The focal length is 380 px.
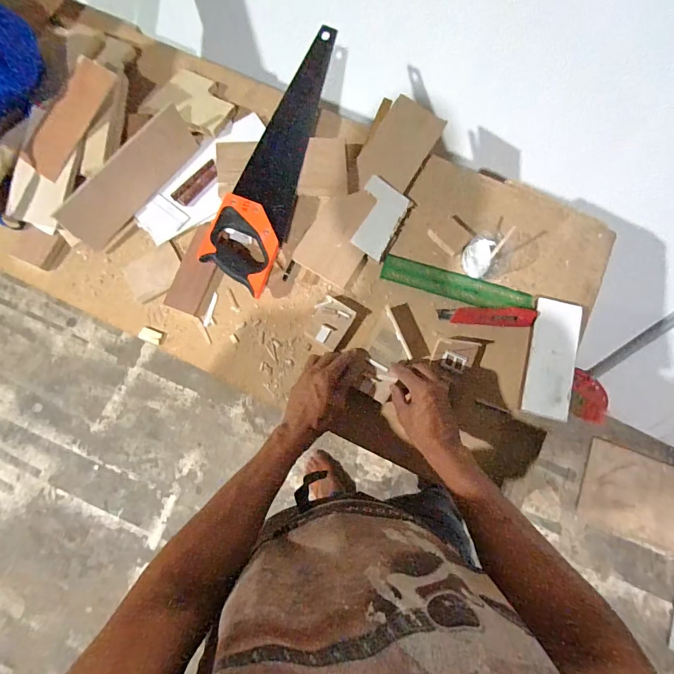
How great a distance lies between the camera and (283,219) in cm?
65.2

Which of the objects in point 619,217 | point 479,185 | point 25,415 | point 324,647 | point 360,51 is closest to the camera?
point 324,647

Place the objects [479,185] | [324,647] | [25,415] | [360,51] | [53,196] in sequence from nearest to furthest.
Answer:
[324,647]
[53,196]
[479,185]
[360,51]
[25,415]

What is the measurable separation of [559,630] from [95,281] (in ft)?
2.448

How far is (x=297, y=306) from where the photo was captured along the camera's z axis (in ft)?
2.103

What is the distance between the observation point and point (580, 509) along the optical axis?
138.8 centimetres

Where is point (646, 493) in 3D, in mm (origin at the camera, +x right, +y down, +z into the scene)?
(1155, 583, 1424)

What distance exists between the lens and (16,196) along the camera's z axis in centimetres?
61.2

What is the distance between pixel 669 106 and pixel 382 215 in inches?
34.92

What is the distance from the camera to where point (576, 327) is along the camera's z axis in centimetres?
62.7

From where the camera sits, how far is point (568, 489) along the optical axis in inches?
54.76

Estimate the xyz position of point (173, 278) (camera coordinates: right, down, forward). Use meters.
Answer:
(-0.269, -0.096, 0.627)

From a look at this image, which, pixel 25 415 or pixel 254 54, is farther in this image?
pixel 25 415

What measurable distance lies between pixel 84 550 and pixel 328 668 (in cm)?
150.0

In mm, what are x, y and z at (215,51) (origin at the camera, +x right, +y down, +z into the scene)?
(-335, -784, 1048)

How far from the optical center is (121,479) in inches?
53.40

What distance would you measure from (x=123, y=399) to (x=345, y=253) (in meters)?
1.155

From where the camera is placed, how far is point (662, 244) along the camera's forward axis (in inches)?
41.96

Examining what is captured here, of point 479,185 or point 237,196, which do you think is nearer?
point 237,196

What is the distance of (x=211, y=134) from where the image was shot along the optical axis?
67.6cm

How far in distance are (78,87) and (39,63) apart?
0.090m

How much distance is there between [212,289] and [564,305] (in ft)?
1.952
